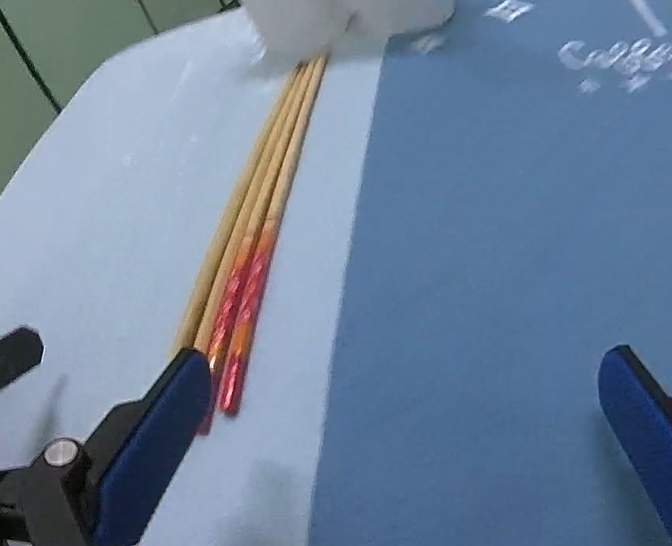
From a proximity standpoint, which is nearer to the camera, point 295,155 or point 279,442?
point 279,442

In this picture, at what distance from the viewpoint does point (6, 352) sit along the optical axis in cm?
16.8

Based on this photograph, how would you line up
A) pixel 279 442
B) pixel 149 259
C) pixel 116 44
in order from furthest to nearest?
pixel 116 44 > pixel 149 259 > pixel 279 442

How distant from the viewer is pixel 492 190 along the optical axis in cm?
18.3

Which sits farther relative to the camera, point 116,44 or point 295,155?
point 116,44

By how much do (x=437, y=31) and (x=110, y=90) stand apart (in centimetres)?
31.1

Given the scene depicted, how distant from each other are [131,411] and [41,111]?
1561 millimetres

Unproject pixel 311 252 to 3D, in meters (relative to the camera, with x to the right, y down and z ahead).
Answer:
(-0.010, -0.008, 0.196)

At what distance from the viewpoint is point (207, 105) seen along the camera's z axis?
1.011 ft

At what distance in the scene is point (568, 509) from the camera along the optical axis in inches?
4.30

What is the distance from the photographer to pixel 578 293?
0.145 metres

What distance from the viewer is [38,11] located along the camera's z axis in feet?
3.708

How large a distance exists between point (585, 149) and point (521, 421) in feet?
0.391

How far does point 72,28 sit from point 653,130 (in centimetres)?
164.9

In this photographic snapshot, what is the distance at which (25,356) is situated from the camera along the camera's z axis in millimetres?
177

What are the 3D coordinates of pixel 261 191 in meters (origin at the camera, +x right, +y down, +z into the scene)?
(-0.035, -0.037, 0.221)

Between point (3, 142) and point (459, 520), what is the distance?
1.542m

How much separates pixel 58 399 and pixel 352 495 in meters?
0.150

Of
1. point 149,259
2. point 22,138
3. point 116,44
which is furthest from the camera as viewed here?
point 116,44

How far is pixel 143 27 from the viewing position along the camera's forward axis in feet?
4.907

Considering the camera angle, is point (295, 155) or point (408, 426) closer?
point (408, 426)

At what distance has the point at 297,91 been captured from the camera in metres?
0.266

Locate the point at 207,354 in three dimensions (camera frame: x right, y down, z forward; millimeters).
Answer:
(-49, 31, 179)
